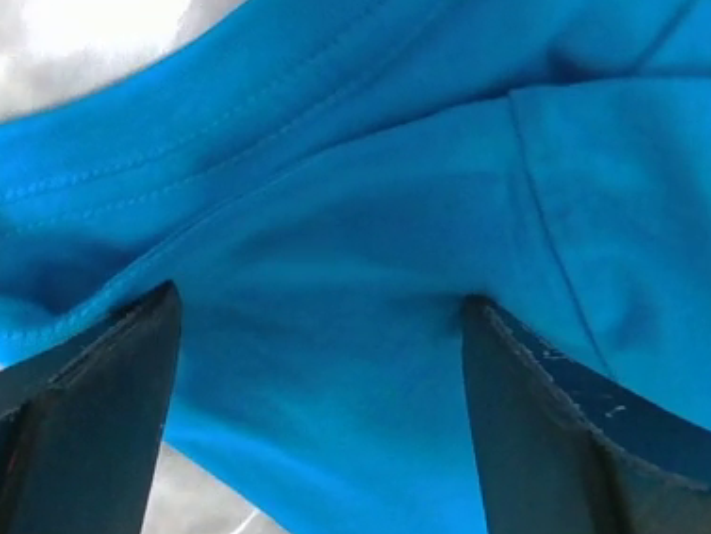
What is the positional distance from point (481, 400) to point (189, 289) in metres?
0.06

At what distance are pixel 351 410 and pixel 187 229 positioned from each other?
5.4 centimetres

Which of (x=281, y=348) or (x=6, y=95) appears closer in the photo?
(x=6, y=95)

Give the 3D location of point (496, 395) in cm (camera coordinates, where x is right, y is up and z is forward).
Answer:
(2.2, -2.0, 11.9)

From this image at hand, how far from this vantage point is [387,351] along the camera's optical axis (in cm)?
15.6

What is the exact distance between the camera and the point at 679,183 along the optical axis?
5.12 inches

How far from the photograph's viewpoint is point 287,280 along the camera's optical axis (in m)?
0.15

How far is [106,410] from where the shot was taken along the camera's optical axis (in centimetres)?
10.9

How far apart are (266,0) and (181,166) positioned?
3.3 cm

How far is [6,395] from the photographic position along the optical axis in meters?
0.09

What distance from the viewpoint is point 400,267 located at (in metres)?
0.14

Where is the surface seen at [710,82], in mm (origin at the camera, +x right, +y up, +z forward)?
(59, 30, 120)

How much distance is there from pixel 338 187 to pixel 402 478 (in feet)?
0.24

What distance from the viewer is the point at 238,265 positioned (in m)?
0.14

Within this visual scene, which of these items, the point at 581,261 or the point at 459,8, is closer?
the point at 459,8

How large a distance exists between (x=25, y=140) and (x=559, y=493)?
11.0cm

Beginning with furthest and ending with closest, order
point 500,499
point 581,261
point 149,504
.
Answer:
point 149,504 → point 581,261 → point 500,499

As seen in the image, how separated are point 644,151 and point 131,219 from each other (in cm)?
9.4

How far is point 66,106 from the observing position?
133 mm

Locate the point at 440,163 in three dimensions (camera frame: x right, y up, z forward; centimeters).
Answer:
(1.5, 1.9, 13.2)

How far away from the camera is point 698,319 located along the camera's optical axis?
146 mm

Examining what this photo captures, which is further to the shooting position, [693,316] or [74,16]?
[693,316]

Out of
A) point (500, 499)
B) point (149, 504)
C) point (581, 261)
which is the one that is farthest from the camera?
point (149, 504)
